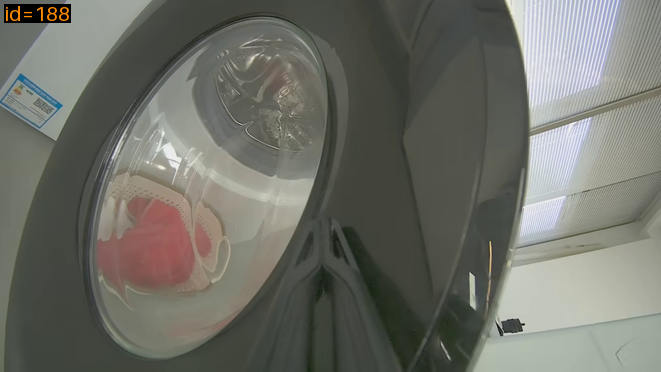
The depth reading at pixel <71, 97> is 39 cm.
